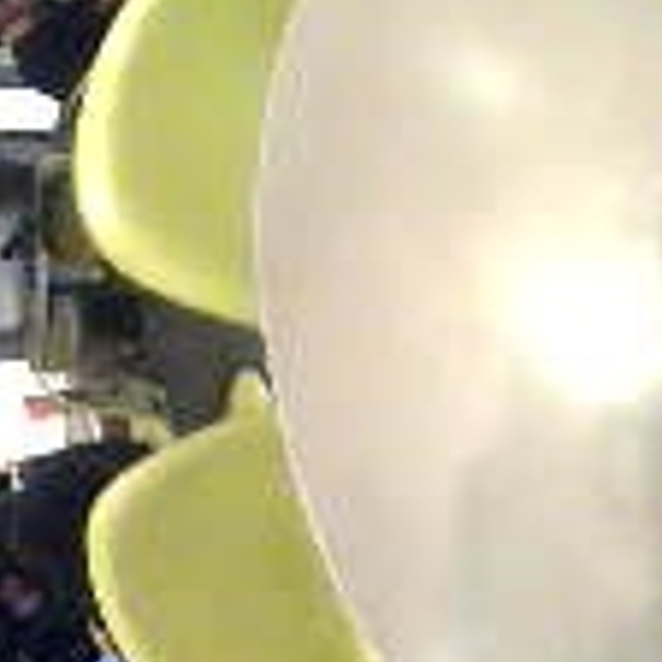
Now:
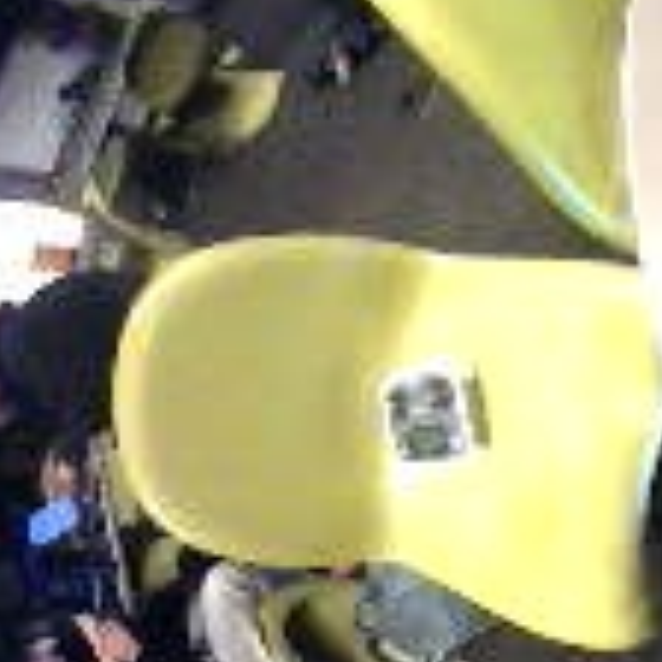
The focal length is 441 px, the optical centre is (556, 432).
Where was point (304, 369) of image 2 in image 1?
[248, 538]
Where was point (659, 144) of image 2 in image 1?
[304, 445]
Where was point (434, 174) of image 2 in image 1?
hidden
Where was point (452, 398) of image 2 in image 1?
hidden
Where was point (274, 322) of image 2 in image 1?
[205, 511]
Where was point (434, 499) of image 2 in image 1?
hidden
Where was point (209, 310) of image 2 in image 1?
[146, 523]
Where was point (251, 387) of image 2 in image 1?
[207, 570]
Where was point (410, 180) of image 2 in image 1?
hidden
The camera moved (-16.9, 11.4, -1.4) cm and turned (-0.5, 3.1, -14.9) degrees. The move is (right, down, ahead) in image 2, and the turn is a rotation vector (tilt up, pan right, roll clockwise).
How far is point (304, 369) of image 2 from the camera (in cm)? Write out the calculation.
Same point in image 1: (248, 538)
Lens distortion: too large to triangulate
Estimated depth ≈ 56.2 cm
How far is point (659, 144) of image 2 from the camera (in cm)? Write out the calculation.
Same point in image 1: (304, 445)
Lens distortion: too large to triangulate
Estimated depth ≈ 18.8 cm
